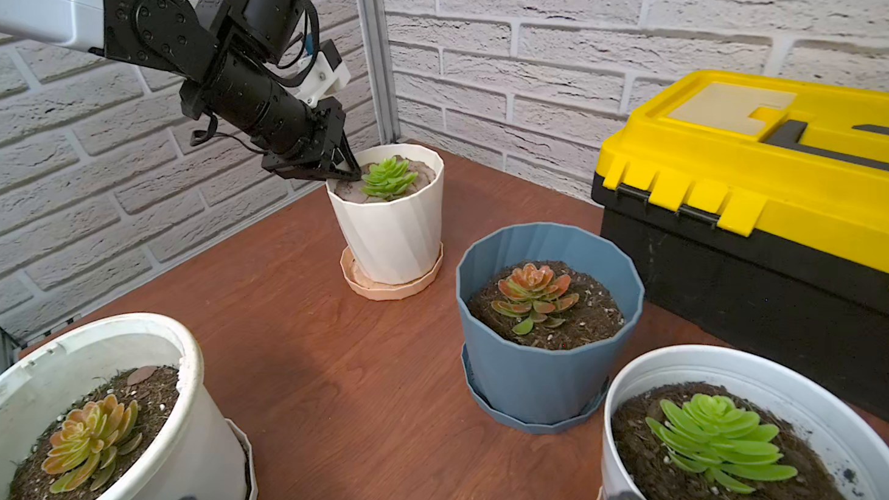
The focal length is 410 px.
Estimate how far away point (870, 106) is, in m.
0.329
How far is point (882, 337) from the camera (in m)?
0.295
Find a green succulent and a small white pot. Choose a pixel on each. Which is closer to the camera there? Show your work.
Green succulent: pixel (715, 438), depth ≈ 23.0 cm
Small white pot: pixel (394, 230), depth ≈ 44.8 cm
Compare the depths: 23.0 < 44.8
Closer to the camera: green succulent
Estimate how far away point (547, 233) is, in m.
0.368
